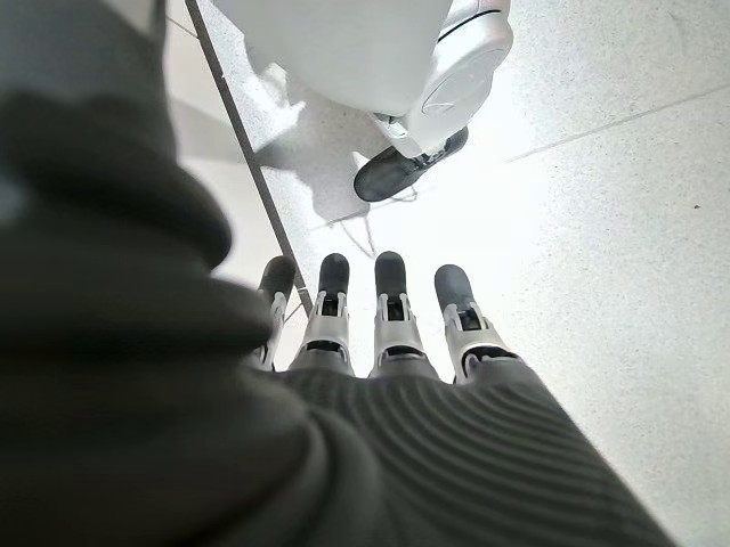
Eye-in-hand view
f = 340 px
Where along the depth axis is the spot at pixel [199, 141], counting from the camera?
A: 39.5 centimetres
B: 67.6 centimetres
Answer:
A
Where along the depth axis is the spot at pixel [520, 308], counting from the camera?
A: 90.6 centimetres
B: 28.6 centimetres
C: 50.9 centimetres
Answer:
C
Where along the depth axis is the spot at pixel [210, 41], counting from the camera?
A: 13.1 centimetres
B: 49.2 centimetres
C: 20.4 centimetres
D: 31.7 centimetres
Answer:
B
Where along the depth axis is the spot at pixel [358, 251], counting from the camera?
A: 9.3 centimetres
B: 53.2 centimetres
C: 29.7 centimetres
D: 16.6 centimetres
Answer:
B
